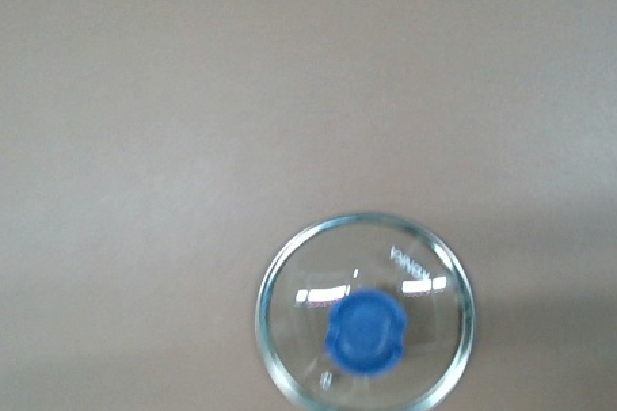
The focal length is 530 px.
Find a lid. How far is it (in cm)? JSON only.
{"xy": [366, 300], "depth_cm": 37.9}
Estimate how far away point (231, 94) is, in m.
0.422
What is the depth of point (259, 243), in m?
0.426
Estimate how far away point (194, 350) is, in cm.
43.6
